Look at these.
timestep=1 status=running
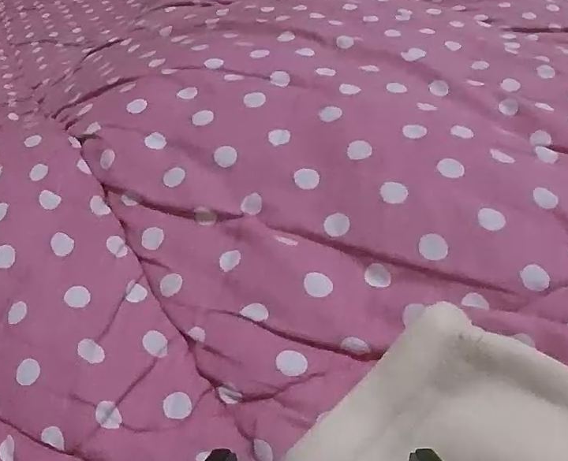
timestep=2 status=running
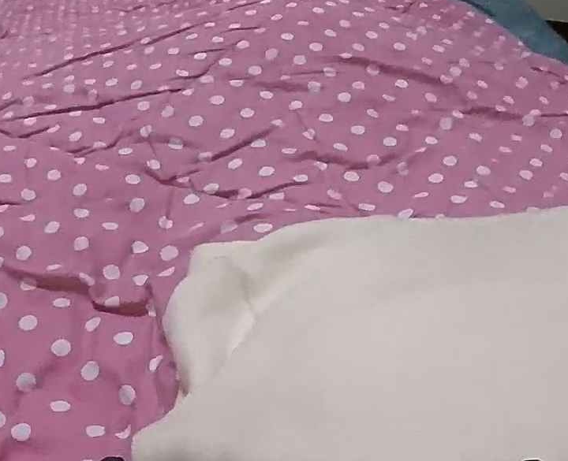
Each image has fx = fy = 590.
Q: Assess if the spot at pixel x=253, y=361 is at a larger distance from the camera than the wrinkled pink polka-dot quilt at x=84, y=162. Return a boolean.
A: False
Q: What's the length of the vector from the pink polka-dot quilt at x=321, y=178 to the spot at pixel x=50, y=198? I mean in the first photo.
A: 111 millimetres.
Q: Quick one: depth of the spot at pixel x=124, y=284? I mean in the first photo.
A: 208 millimetres.
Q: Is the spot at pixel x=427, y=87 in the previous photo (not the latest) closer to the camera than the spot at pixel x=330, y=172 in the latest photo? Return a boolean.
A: True
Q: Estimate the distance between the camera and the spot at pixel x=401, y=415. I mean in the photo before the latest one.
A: 160 millimetres.
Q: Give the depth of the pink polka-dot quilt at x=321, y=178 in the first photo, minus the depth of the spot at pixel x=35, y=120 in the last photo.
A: -194 millimetres.
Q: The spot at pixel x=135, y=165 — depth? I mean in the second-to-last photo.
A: 243 millimetres.
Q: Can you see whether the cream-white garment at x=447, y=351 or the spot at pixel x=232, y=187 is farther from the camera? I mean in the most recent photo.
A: The spot at pixel x=232, y=187.
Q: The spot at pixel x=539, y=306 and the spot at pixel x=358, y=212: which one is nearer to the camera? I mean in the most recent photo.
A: The spot at pixel x=539, y=306.
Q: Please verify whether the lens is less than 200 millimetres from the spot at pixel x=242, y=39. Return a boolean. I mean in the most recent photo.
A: False
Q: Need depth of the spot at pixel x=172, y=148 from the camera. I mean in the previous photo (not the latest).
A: 246 millimetres.
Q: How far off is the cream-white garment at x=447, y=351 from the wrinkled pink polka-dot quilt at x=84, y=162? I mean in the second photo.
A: 290 millimetres.
